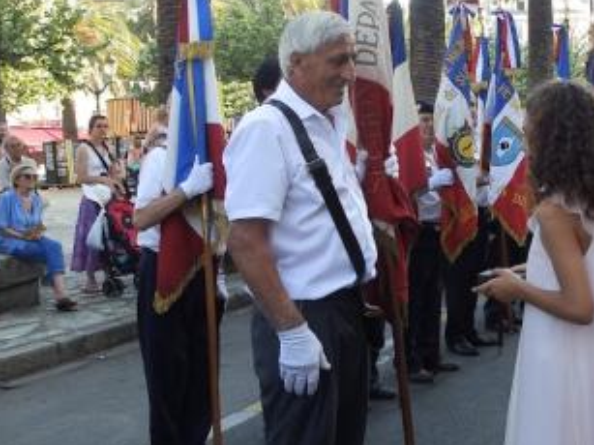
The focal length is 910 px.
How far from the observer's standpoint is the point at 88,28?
3568cm

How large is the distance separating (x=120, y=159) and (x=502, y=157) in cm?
633

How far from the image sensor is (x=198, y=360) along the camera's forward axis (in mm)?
5047

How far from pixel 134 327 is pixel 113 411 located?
2412 millimetres

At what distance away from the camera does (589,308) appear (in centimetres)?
273

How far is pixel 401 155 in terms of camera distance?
5130 millimetres

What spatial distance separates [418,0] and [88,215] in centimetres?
455

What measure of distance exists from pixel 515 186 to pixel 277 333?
5.31 m

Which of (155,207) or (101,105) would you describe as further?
(101,105)

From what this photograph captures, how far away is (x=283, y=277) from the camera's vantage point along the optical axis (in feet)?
10.8

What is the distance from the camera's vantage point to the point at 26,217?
32.0 feet

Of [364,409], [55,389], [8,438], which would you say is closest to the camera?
[364,409]

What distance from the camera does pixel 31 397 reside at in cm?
676

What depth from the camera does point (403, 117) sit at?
5.15 meters

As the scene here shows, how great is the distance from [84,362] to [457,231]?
3262 mm

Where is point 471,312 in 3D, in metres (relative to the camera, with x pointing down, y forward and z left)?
(0.76, 7.60, -1.47)

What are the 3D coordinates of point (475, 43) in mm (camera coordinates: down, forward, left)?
(-2421, 12106, -2400)

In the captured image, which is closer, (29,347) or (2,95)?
(29,347)

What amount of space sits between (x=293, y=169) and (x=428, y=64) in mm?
7929

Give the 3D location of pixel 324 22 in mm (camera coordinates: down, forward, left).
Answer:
(-734, 3351, -101)

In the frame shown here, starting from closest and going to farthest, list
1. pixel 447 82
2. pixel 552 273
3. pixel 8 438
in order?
pixel 552 273, pixel 8 438, pixel 447 82

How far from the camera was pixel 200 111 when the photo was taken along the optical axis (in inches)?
205

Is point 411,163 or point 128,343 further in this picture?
point 128,343
